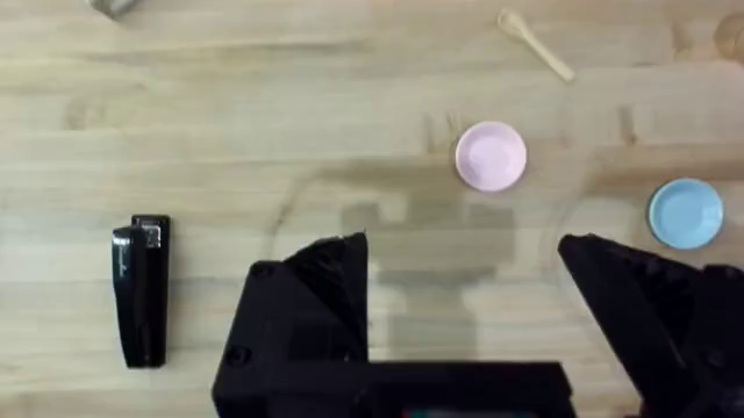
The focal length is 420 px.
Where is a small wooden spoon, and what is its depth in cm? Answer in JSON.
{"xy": [534, 43], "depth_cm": 48.2}
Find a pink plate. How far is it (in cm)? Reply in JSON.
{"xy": [491, 156], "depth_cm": 48.5}
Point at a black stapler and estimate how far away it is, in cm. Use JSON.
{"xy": [141, 289], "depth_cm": 47.0}
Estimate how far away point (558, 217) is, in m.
0.489
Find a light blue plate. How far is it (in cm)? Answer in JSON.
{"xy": [685, 211], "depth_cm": 47.9}
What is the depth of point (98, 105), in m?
0.509
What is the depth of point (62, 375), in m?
0.521
